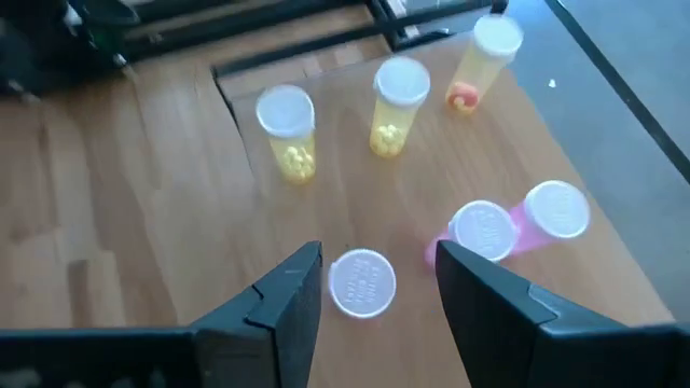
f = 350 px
the pink bottle near (480, 227) left or right of hand: right
fingertip plane to the white cap near (556, 206): 4 centimeters
wrist-cam vertical offset from the gripper axis to the yellow bottle near (497, 32): up 7 centimeters
side offset from the gripper to the white cap near (556, 206): right 8 centimeters
forward fingertip travel left to the pink bottle near (480, 227): 4 centimeters
end effector to the yellow bottle near (497, 32) axial: 11 centimeters
